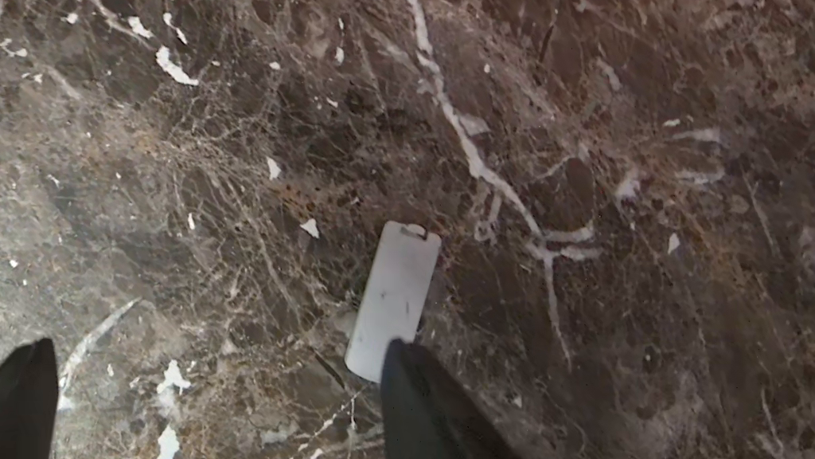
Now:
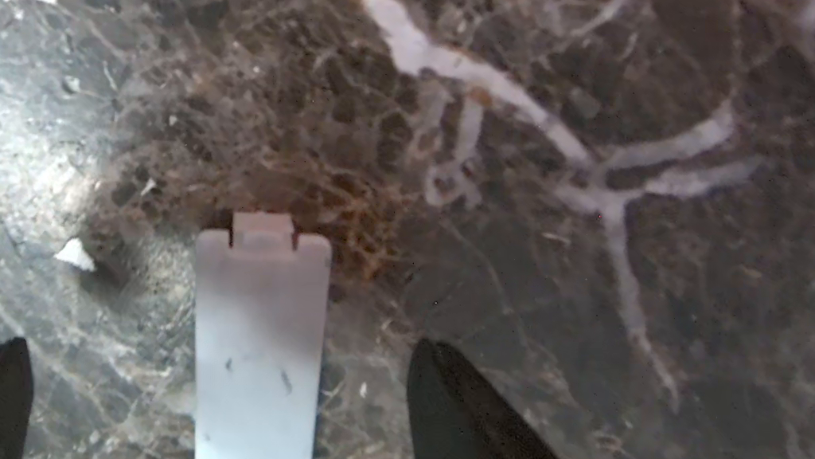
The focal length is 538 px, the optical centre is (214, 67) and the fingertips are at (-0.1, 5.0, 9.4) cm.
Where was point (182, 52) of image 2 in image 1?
[384, 142]
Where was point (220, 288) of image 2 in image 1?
[390, 251]
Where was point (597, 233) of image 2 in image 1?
[541, 269]
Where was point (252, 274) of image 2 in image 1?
[406, 246]
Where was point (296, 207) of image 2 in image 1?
[418, 227]
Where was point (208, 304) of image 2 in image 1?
[381, 258]
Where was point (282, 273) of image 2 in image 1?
[419, 249]
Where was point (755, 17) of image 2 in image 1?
[600, 188]
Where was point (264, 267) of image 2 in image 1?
[412, 244]
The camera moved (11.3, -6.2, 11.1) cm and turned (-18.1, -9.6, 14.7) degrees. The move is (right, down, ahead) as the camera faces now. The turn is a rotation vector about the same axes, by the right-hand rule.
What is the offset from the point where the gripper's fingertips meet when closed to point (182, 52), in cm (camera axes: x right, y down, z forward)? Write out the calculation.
Match in image 1: (384, 142)
Lens distortion: small
Corrected for the turn = (384, 142) rotated by (18.1, 9.6, -14.7) degrees = (486, -92)
Shift in x = 486 − 182 = 304 px
Pixels from centre = 486 − 214 = 272 px
Depth = (focal length × move right − pixels from centre × move ahead) / shift = (538 × 11.3 − 272 × 11.1) / 304 = (6079.4 − 3019.2) / 304 = 3060.2 / 304 = 10.1 cm
Right of the camera = (x − centre x) × depth / focal length = (182 − 214) × 10.1 / 538 = -0.6 cm
Down from the camera = (y − centre y) × depth / focal length = (52 − 67) × 10.1 / 538 = -0.3 cm
From the fingertips = (right, down, depth) − fingertips = (-0.6, -0.3, 10.1) − (-0.1, 5.0, 9.4) = (-0.5, -5.3, 0.7) cm
Between the fingers? no
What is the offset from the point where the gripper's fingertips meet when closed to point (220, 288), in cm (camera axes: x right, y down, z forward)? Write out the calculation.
Match in image 1: (390, 251)
Lens distortion: small
Corrected for the turn = (390, 251) rotated by (18.1, 9.6, -14.7) degrees = (507, 19)
Shift in x = 507 − 220 = 287 px
Pixels from centre = 507 − 214 = 293 px
Depth = (focal length × move right − pixels from centre × move ahead) / shift = (538 × 11.3 − 293 × 11.1) / 287 = (6079.4 − 3252.3) / 287 = 2827.1 / 287 = 9.9 cm
Right of the camera ≈ 0.1 cm
Down from the camera ≈ 3.8 cm
From the fingertips = (right, down, depth) − fingertips = (0.1, 3.8, 9.9) − (-0.1, 5.0, 9.4) = (0.2, -1.2, 0.5) cm
Between the fingers? maybe
